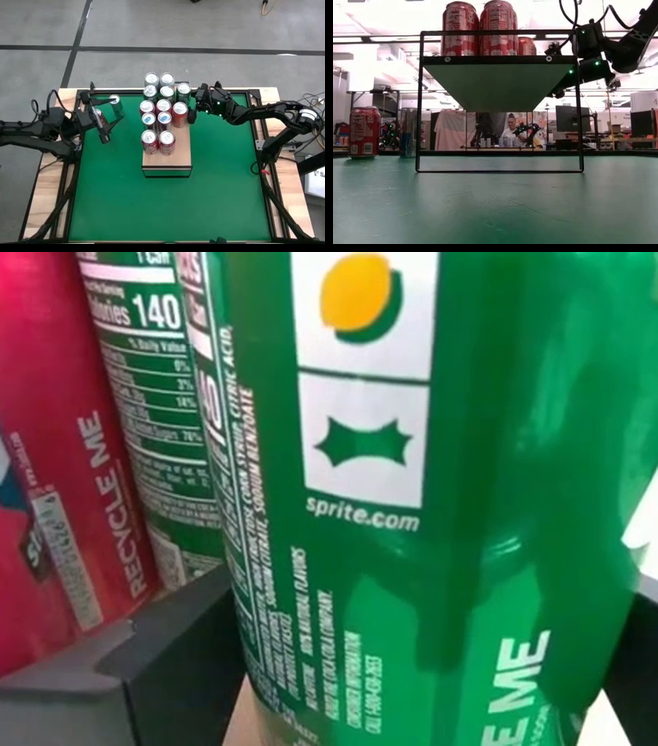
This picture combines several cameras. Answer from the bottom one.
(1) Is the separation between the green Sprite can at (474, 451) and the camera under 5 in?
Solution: Yes
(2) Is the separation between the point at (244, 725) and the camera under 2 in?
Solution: No
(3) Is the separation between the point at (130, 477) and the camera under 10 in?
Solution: Yes
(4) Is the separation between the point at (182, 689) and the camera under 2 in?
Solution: No
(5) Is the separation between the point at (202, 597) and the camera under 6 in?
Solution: Yes
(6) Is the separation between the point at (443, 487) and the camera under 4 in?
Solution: Yes
